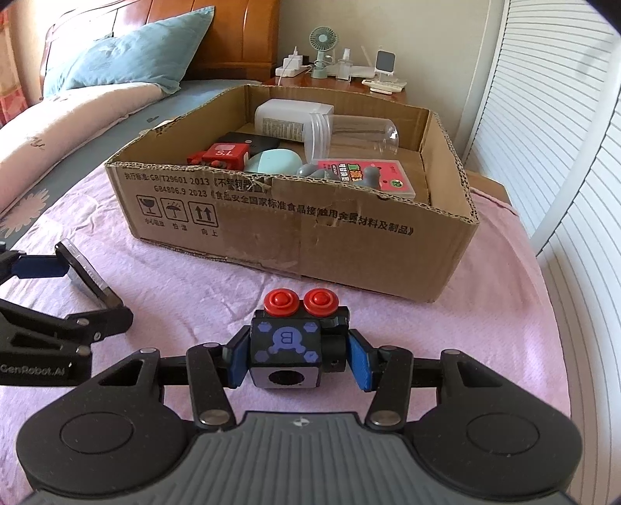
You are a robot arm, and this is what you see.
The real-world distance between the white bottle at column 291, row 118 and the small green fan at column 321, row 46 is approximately 79.1cm.
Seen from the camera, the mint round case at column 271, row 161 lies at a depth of 22.8cm.
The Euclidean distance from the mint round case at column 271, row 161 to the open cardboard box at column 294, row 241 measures 9.2cm.
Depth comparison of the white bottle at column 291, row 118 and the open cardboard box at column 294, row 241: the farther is the white bottle.
